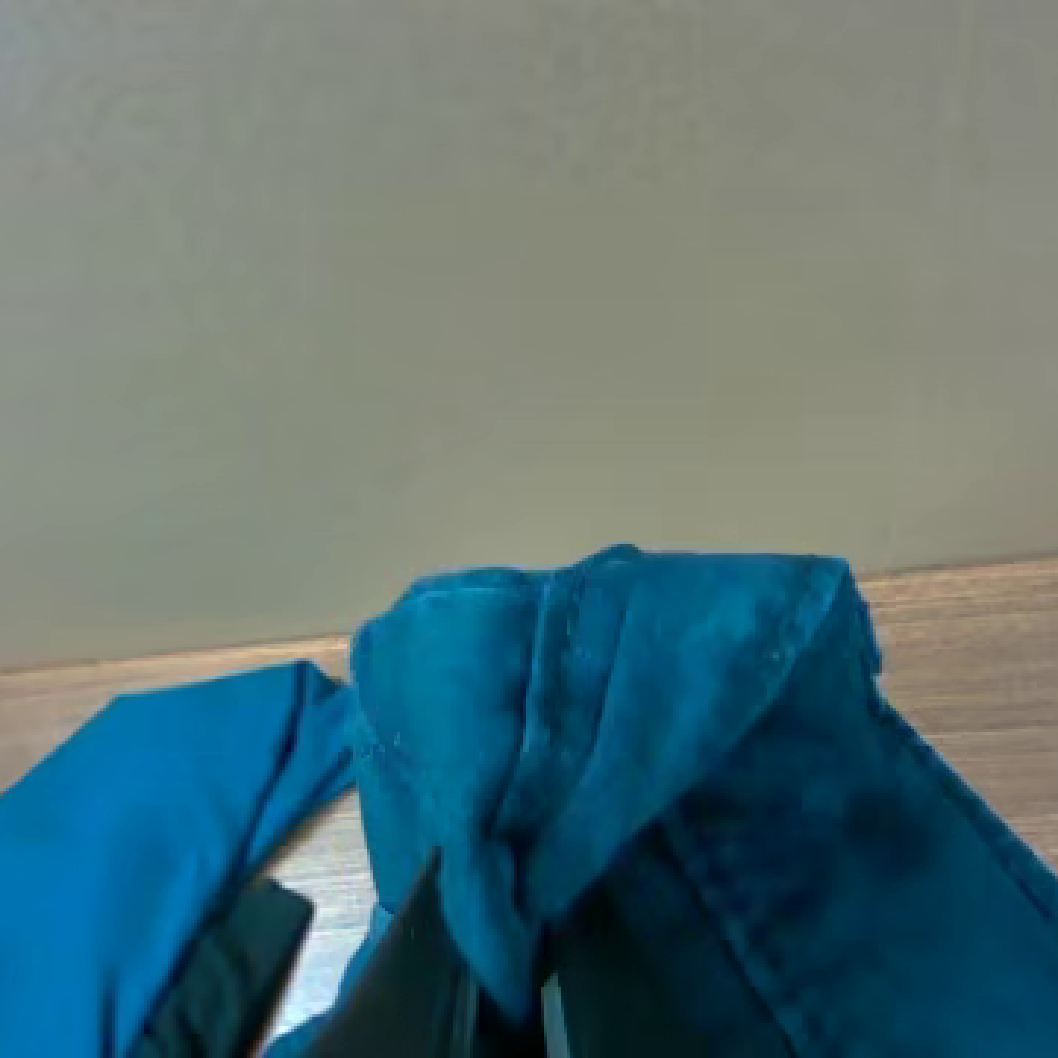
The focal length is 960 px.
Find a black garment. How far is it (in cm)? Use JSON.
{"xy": [216, 1003], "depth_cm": 42.3}
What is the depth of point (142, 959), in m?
0.43
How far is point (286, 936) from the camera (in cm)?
44.9
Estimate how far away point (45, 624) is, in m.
0.59
